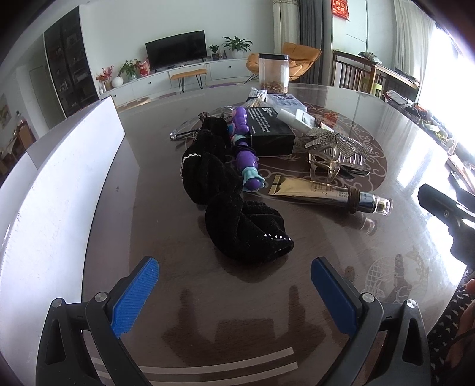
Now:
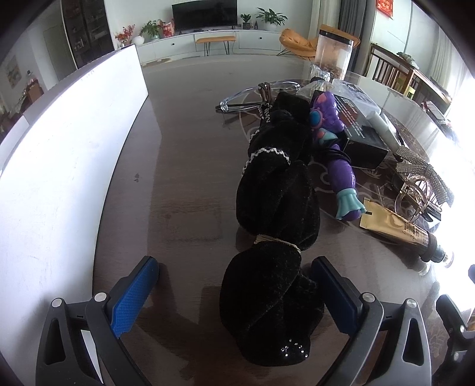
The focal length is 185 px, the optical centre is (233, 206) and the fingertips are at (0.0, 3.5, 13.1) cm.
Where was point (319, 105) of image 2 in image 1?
[233, 119]
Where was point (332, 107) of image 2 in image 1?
[241, 117]
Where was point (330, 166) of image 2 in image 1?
[237, 157]
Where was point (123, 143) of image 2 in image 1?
[107, 171]
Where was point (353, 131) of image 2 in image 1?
[259, 129]
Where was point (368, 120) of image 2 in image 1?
[277, 118]
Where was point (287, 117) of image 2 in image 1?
[206, 133]
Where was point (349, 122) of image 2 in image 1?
[259, 124]
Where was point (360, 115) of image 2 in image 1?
[274, 117]
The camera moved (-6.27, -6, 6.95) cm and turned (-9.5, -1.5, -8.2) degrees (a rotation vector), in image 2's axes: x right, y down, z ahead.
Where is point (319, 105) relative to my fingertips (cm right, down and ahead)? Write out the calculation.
In image 1: (233, 119)
Lens distortion: too large to triangulate
Depth by eye ≈ 14.6 cm
Right of the camera ≈ 8.4 cm
Down from the camera ≈ -9.8 cm
Offset = (right, down, depth) − fingertips = (8.4, -9.8, 14.6) − (0.0, 3.5, 13.1) = (8.4, -13.3, 1.5) cm
Would closing now pinch that exact spot? no
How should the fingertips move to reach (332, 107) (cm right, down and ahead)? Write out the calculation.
In image 1: (241, 117)
Lens distortion: too large to triangulate
Depth by eye ≈ 13.9 cm
Right of the camera ≈ 9.4 cm
Down from the camera ≈ -9.4 cm
Offset = (right, down, depth) − fingertips = (9.4, -9.4, 13.9) − (0.0, 3.5, 13.1) = (9.4, -12.9, 0.8) cm
Would closing now pinch that exact spot? no
